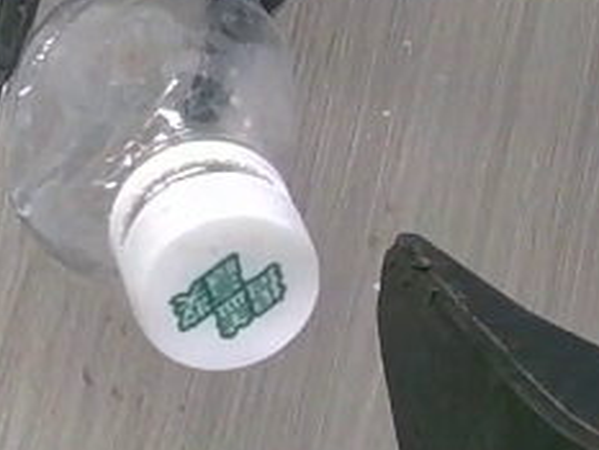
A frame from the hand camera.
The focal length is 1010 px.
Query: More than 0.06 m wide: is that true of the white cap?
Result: No
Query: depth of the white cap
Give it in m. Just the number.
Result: 0.152
